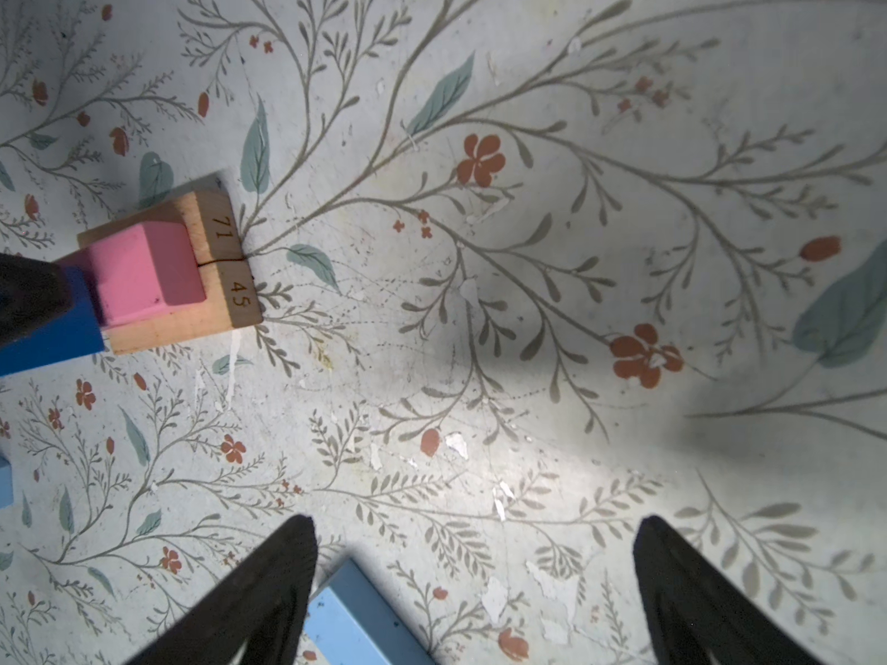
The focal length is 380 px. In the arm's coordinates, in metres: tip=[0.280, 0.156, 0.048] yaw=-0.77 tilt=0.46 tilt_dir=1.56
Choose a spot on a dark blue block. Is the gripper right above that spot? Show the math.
Dark blue block: at (69, 338)
Spot straight below the gripper: (509, 459)
Gap right in the picture ≈ -0.151 m
Gap up in the picture ≈ 0.041 m
Picture right, in the arm's axes = (cos(yaw), sin(yaw)) = (cos(-0.77), sin(-0.77)) = (0.718, -0.696)
Picture up, in the arm's axes = (-sin(yaw), cos(yaw)) = (0.696, 0.718)
Move = gap right × picture right + gap up × picture up = -0.151 × (0.718, -0.696) + 0.041 × (0.696, 0.718) = (-0.080, 0.135) m
New position = tip + move = (0.280, 0.156) + (-0.080, 0.135) = (0.200, 0.291) m
Distance to move = √((-0.080)² + 0.135²) = 0.157 m
Lined up (within 0.02 m)? 0.157 ≥ 0.02, so no
